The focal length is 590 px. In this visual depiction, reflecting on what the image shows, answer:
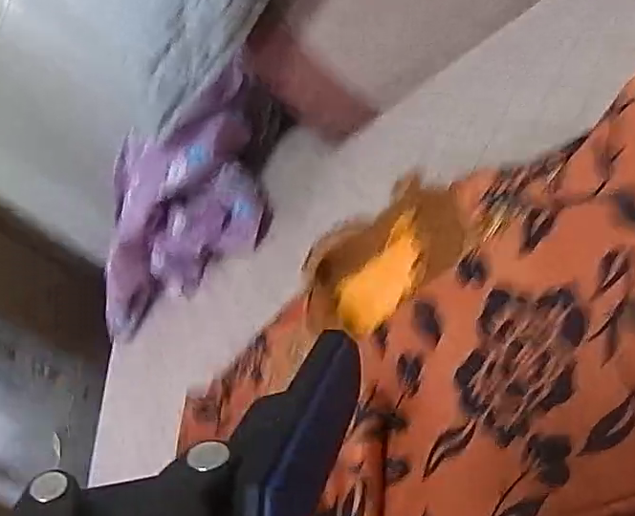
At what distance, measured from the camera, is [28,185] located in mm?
1227

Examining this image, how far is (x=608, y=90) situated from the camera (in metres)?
0.288

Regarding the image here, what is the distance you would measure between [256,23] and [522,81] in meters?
0.276

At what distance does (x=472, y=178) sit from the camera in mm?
322

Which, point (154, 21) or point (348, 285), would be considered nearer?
point (348, 285)

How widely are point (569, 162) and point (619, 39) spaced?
4.66 inches

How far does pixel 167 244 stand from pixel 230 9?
9.95 inches

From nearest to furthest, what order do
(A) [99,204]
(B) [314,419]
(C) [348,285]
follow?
(B) [314,419] → (C) [348,285] → (A) [99,204]

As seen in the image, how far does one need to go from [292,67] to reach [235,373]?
282mm

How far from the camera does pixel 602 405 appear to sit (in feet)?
0.637

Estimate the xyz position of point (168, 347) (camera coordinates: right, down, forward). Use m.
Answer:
(-0.176, 0.104, 0.665)

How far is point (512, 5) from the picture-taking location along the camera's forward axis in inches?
16.79

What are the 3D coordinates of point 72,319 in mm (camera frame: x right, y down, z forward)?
(-547, 144, 1212)

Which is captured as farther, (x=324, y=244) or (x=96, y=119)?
(x=96, y=119)

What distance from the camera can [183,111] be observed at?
0.559 metres

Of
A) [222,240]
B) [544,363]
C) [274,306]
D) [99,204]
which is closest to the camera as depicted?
[544,363]

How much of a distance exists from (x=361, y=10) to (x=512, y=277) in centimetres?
30.9

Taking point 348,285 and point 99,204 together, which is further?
point 99,204

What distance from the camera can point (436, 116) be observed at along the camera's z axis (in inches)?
17.15

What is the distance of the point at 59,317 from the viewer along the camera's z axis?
3.931 feet

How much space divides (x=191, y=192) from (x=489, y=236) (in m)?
0.371

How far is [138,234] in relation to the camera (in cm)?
61.9

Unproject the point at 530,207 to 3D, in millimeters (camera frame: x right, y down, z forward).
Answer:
(102, -24, 270)
